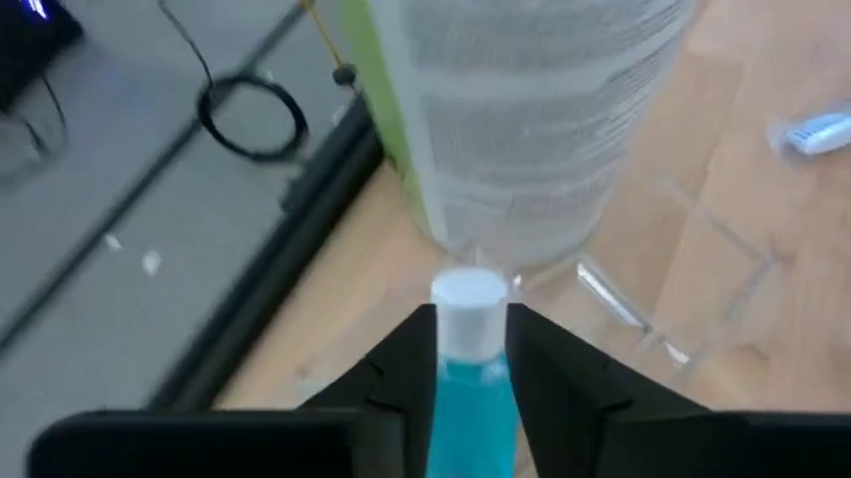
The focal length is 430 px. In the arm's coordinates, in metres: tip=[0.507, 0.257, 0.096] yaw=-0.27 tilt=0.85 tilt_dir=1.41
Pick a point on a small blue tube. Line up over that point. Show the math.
Small blue tube: at (468, 379)
Spot straight below the gripper: (469, 323)
Error right in the picture: about -0.002 m
Error up in the picture: about -0.012 m
Picture right, in the arm's axes = (cos(yaw), sin(yaw)) = (cos(-0.27), sin(-0.27)) = (0.964, -0.267)
Picture up, in the arm's axes = (-sin(yaw), cos(yaw)) = (0.267, 0.964)
Move = error right * picture right + error up * picture up = -0.002 * (0.964, -0.267) + (-0.012) * (0.267, 0.964) = (-0.005, -0.011) m
Target = tip + move = (0.507, 0.257) + (-0.005, -0.011) = (0.502, 0.246) m
Distance to move = sqrt((-0.005)^2 + (-0.011)^2) = 0.012 m
Lined up before the move (within 0.02 m)? 0.012 < 0.02, so yes
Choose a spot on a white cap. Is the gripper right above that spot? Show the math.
White cap: at (468, 295)
Spot straight below the gripper: (469, 323)
Error right in the picture: about 0.000 m
Error up in the picture: about 0.007 m
Picture right, in the arm's axes = (cos(yaw), sin(yaw)) = (cos(-0.27), sin(-0.27)) = (0.964, -0.267)
Picture up, in the arm's axes = (-sin(yaw), cos(yaw)) = (0.267, 0.964)
Move = error right * picture right + error up * picture up = 0.000 * (0.964, -0.267) + 0.007 * (0.267, 0.964) = (0.002, 0.007) m
Target = tip + move = (0.507, 0.257) + (0.002, 0.007) = (0.509, 0.264) m
Distance to move = sqrt(0.002^2 + 0.007^2) = 0.007 m
Lined up (within 0.02 m)? 0.007 < 0.02, so yes
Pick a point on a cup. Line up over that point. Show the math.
Cup: at (652, 299)
Spot straight below the gripper: (469, 323)
Error right in the picture: about 0.079 m
Error up in the picture: about 0.034 m
Picture right, in the arm's axes = (cos(yaw), sin(yaw)) = (cos(-0.27), sin(-0.27)) = (0.964, -0.267)
Picture up, in the arm's axes = (-sin(yaw), cos(yaw)) = (0.267, 0.964)
Move = error right * picture right + error up * picture up = 0.079 * (0.964, -0.267) + 0.034 * (0.267, 0.964) = (0.085, 0.012) m
Target = tip + move = (0.507, 0.257) + (0.085, 0.012) = (0.592, 0.269) m
Distance to move = sqrt(0.085^2 + 0.012^2) = 0.086 m
Lined up before the move (within 0.02 m)? 0.086 >= 0.02, so no
